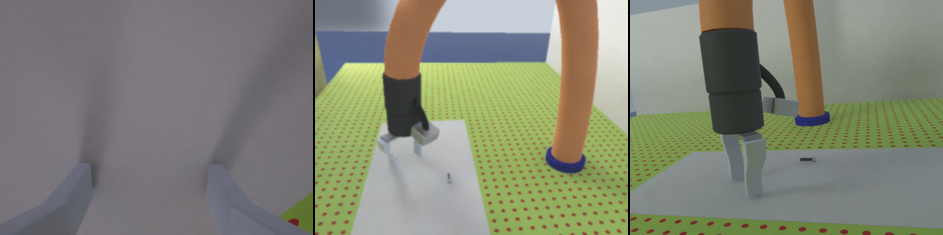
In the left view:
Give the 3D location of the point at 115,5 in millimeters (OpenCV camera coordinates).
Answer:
(-17, -47, 81)

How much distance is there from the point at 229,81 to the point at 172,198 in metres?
0.07

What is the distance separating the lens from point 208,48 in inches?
3.44

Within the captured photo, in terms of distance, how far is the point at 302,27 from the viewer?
86 millimetres

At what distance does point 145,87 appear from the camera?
9.2 centimetres

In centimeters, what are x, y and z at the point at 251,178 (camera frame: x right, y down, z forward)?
(5.5, 3.5, 11.0)

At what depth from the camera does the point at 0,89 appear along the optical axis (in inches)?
3.51

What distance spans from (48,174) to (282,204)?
0.14m

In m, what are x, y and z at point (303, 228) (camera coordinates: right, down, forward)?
(0.095, 0.071, 0.123)

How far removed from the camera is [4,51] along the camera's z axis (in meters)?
0.08

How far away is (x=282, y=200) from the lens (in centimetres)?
11.5

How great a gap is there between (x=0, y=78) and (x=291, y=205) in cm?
17.2

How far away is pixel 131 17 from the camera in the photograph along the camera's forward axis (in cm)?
8.2

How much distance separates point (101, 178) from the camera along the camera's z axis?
0.11m

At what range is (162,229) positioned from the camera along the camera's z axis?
0.12 metres
